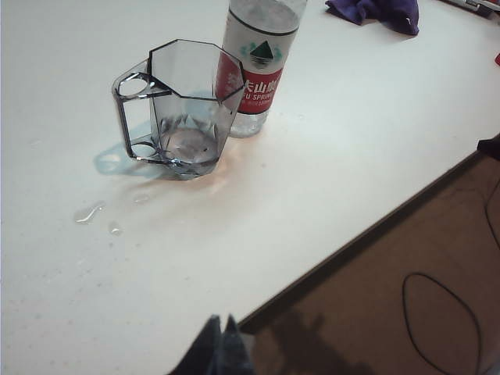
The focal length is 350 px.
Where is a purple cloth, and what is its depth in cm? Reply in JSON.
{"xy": [376, 12], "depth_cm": 65.3}
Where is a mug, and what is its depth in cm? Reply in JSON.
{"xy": [183, 109], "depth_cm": 28.6}
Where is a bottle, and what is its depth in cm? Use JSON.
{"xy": [257, 67], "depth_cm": 32.8}
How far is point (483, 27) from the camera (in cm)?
78.9
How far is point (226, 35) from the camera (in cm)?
32.1
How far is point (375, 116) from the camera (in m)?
0.487
